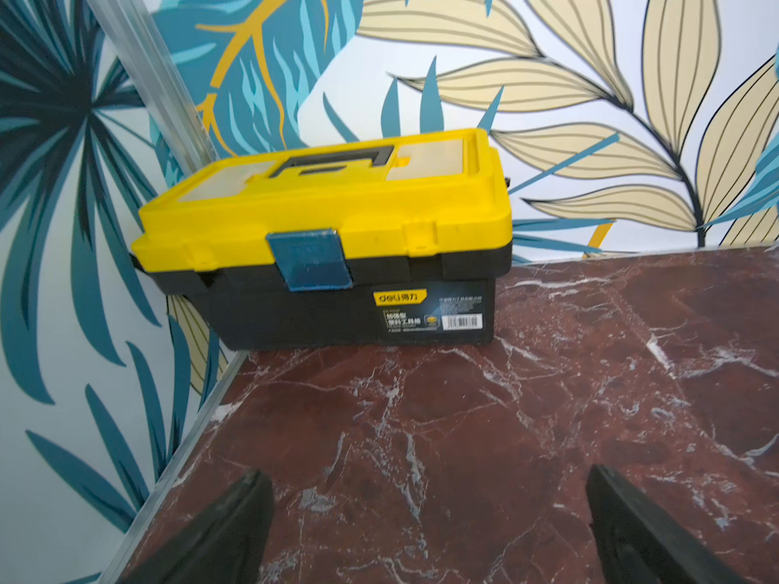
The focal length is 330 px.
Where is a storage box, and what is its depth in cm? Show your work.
Position in the image: (346, 244)
Edge pixels: (133, 245), (511, 235)
Span in the image = √((511 − 133)² + (245 − 235)²) = 378 px
Real span ≈ 34.5 cm
Distance from the camera = focal length × real span / span in the image = 330 × 34.5 / 378 = 30.1 cm
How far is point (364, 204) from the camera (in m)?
0.275
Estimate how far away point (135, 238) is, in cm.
34.8
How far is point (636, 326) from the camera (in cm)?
36.4
